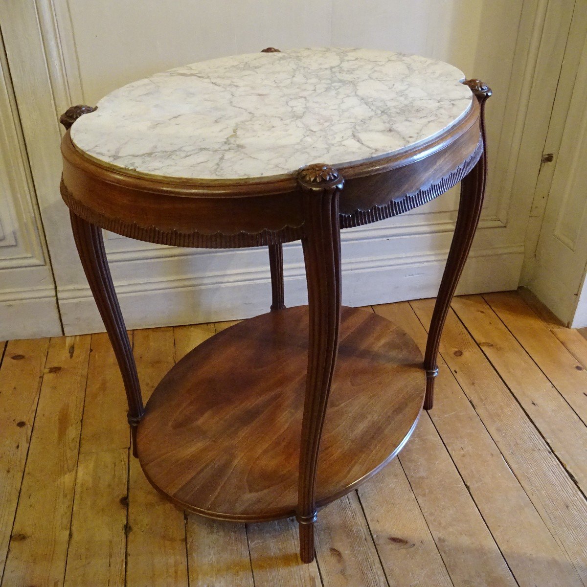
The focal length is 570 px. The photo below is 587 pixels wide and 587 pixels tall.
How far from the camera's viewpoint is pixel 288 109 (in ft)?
3.13

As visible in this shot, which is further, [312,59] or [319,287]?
[312,59]

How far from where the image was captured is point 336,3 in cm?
140

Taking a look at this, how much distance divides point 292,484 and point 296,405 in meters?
0.20

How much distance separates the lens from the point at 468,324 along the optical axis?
176cm

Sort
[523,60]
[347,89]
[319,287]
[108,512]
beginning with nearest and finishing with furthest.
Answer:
[319,287] → [347,89] → [108,512] → [523,60]

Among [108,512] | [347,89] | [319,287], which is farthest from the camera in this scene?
[108,512]

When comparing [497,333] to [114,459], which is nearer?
[114,459]

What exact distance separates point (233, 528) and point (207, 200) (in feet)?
2.48

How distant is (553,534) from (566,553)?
4 cm

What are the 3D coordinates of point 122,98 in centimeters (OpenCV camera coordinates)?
(-31, -35, 102)

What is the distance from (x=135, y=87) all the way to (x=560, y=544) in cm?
122

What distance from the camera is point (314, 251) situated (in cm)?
77

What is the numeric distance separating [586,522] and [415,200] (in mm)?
812

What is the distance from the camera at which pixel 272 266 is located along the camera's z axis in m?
1.52

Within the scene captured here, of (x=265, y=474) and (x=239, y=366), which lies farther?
(x=239, y=366)

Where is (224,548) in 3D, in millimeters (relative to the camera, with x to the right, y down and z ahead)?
(-139, 514, 1153)

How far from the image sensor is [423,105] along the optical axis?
0.95 m

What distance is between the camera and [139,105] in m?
0.99

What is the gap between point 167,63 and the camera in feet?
4.58

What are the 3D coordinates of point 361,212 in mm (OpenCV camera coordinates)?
(97, -115, 810)

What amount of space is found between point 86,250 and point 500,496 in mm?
990

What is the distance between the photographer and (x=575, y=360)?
160 centimetres
